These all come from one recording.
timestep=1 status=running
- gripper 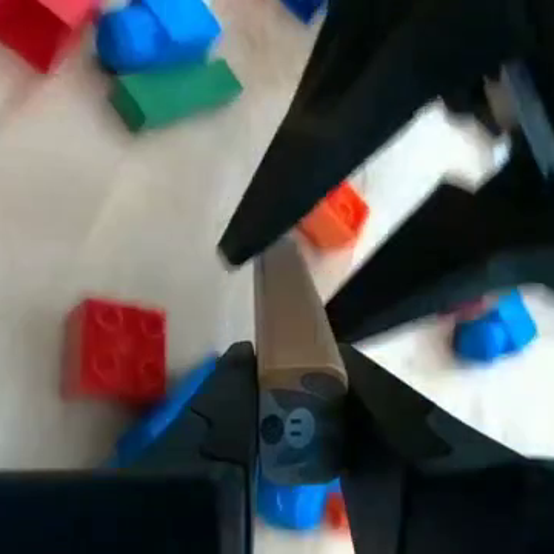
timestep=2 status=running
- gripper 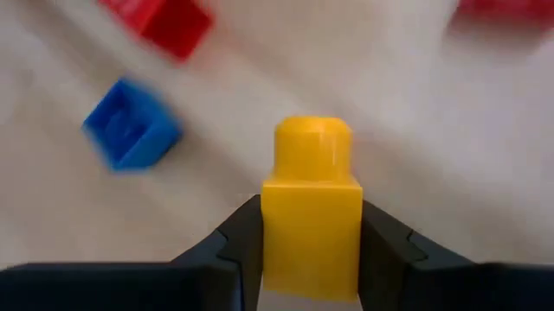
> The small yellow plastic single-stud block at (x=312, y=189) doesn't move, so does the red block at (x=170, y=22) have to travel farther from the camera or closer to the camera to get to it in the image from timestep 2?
closer
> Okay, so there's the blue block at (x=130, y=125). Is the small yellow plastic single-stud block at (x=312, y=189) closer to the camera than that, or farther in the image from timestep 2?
closer
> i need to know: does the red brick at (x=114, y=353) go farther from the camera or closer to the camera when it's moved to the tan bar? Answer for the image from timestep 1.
closer
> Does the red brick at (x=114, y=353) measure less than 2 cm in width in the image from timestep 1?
no
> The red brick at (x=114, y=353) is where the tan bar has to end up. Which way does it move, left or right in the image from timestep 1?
left
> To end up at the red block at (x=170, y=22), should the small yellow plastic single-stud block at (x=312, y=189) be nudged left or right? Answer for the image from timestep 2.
left
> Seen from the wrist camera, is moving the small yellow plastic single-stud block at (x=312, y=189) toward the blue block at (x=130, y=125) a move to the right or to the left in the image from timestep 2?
left
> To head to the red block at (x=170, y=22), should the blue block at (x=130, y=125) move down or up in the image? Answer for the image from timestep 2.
up
